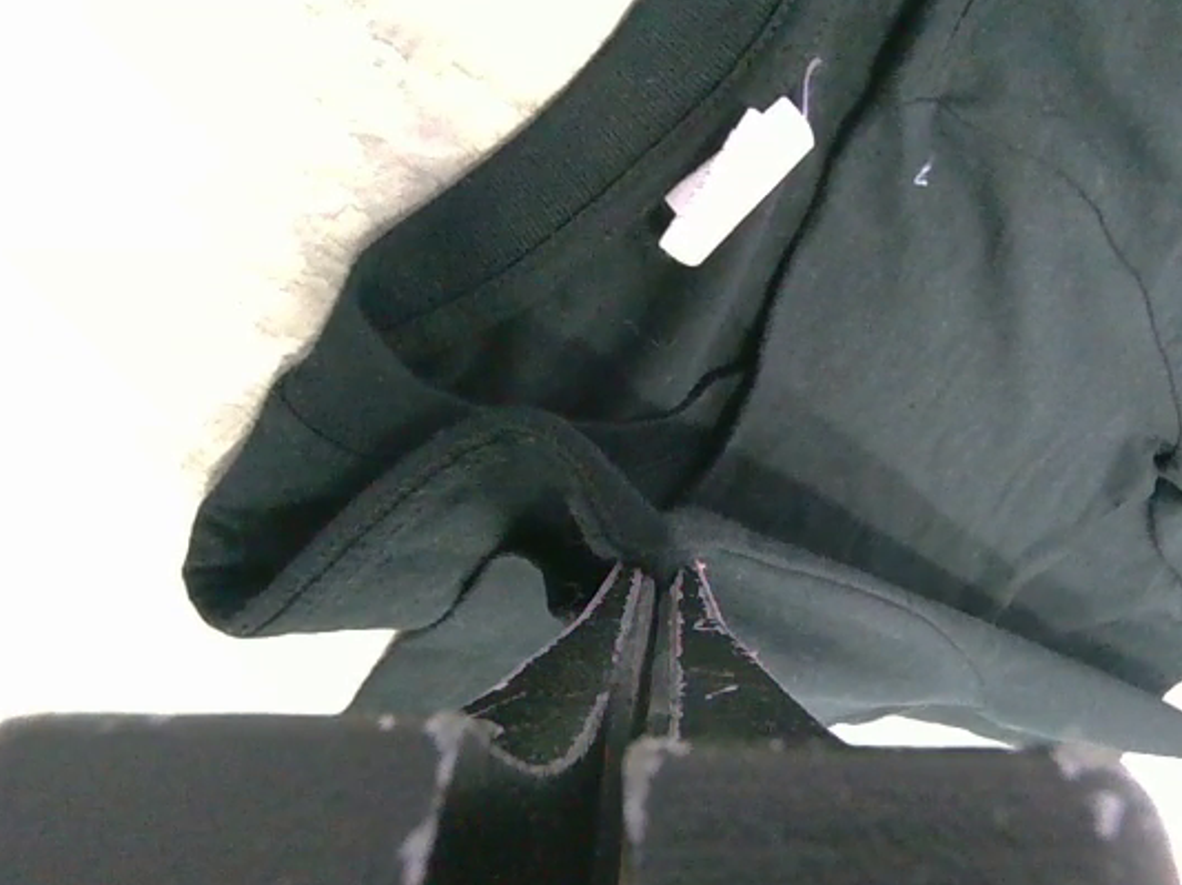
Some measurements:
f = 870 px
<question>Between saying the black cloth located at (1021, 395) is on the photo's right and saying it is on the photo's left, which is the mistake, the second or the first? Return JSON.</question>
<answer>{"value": "the second"}</answer>
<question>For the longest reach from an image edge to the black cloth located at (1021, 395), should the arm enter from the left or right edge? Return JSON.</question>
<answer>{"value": "left"}</answer>
